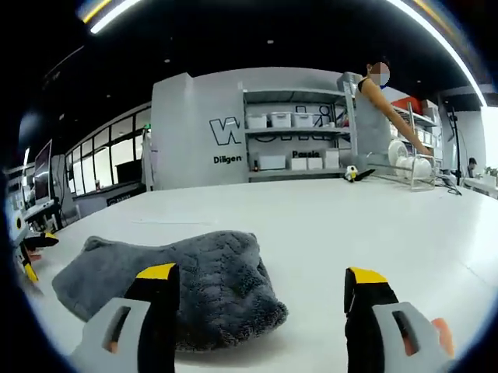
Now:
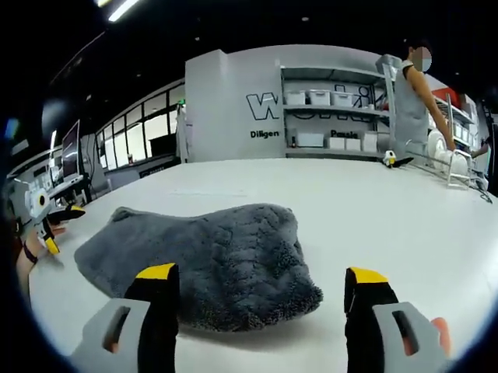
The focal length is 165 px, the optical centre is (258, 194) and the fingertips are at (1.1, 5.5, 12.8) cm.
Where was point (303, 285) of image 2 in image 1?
[266, 301]
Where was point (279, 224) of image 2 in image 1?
[241, 249]
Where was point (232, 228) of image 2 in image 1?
[197, 255]
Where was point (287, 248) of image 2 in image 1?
[250, 270]
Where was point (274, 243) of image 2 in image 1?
[237, 267]
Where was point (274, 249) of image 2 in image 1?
[238, 272]
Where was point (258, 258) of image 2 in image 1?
[224, 281]
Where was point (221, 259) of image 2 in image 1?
[190, 284]
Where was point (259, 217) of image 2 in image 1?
[221, 243]
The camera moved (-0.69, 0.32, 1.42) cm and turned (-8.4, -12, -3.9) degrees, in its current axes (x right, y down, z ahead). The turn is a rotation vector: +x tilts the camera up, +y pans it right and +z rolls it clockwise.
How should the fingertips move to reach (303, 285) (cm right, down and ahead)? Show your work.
Same point in image 1: (266, 301)
Lens distortion: too large to triangulate
Depth by eye: about 9.4 cm
Right of the camera: about 2.9 cm
Down from the camera: about 6.0 cm
From the fingertips = (right, down, depth) - fingertips = (2.9, 6.0, 9.4) - (1.1, 5.5, 12.8) = (1.8, 0.5, -3.4) cm
If I closed now, would that point be between the fingertips? maybe
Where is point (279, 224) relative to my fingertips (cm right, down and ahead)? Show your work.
Same point in image 1: (241, 249)
Lens distortion: small
Without the rotation = (241, 249) rotated by (8.4, 12, 3.9) degrees = (273, 223)
Shift in x = 273 - 279 = -6 px, too small to triangulate
Depth by eye: about 18.3 cm
Right of the camera = (x - centre x) * depth / focal length = (279 - 258) * 18.3 / 165 = 2.3 cm
Down from the camera = (y - centre y) * depth / focal length = (224 - 194) * 18.3 / 165 = 3.3 cm
From the fingertips = (right, down, depth) - fingertips = (2.3, 3.3, 18.3) - (1.1, 5.5, 12.8) = (1.2, -2.2, 5.5) cm
If I closed now, would that point be between the fingertips? no
